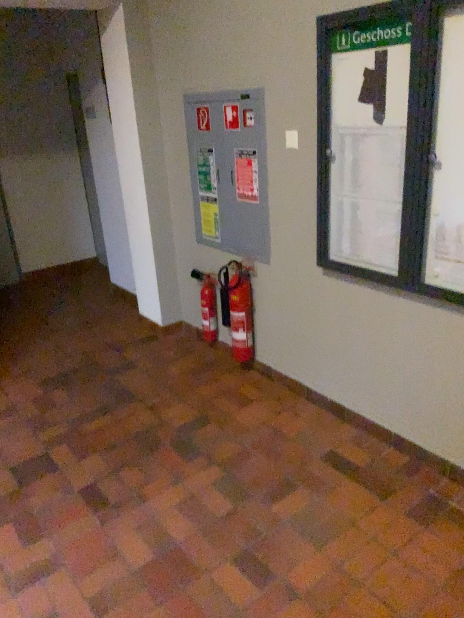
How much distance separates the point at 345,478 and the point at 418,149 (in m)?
1.50

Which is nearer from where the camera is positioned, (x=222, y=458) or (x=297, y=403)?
(x=222, y=458)

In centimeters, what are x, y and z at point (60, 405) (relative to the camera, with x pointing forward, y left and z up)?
(321, 106, -64)

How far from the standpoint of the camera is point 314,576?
6.37 ft

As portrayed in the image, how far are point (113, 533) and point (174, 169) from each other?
241cm

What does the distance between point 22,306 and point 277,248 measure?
118 inches

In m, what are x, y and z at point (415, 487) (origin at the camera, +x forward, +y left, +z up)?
(2.35, -0.84, -0.84)

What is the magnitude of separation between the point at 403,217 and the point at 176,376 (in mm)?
1869

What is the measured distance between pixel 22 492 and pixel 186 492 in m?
0.80

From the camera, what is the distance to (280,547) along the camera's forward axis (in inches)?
82.1

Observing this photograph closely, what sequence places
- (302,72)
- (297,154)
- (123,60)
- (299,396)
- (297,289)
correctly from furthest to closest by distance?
(123,60) > (299,396) > (297,289) > (297,154) > (302,72)

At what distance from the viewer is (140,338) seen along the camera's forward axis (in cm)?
406

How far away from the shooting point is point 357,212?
2.41 meters

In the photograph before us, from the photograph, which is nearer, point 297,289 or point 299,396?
point 297,289

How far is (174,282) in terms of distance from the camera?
3986mm

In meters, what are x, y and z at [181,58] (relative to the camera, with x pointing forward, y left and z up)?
(3.22, 0.31, 1.52)

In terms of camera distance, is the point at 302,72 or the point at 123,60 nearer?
the point at 302,72

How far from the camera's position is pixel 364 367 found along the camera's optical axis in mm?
2641

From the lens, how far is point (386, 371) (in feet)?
8.30

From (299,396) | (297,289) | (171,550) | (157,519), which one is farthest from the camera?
(299,396)

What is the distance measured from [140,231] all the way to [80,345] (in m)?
1.01

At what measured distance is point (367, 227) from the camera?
2383 millimetres

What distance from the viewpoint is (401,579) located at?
1.92 m
